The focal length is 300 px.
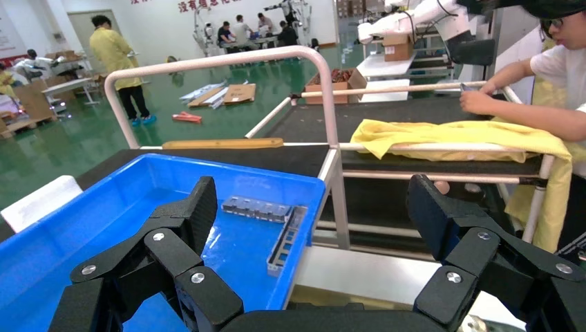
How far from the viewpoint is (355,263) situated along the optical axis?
2.257 feet

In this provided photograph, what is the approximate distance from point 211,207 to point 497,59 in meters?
1.924

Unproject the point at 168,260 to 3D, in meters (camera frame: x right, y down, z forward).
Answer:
(-0.039, 0.028, 0.093)

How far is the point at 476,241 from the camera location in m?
0.098

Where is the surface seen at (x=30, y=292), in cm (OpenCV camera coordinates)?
(-34.1, 15.9, 38.6)

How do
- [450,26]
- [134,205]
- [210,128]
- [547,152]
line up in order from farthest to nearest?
1. [210,128]
2. [450,26]
3. [547,152]
4. [134,205]

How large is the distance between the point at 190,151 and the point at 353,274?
1.676 ft

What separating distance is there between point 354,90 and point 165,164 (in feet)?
4.167

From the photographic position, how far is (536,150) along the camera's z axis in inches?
33.20

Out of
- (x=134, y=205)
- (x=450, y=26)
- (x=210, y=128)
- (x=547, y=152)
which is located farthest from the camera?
(x=210, y=128)

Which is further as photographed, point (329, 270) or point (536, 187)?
point (536, 187)

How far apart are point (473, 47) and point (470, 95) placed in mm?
719

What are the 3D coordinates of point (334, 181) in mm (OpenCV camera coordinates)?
(104, 31, 779)

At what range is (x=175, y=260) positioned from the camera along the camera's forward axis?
93mm

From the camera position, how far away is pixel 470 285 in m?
0.079

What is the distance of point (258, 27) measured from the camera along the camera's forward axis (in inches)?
259.14

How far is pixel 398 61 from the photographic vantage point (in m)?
3.295

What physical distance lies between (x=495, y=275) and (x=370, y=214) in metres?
1.239

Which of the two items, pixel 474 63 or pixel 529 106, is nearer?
pixel 529 106

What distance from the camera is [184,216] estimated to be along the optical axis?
11.9 cm

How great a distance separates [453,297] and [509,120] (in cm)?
115.3

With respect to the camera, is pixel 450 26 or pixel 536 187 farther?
pixel 450 26

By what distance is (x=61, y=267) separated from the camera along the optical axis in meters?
0.420
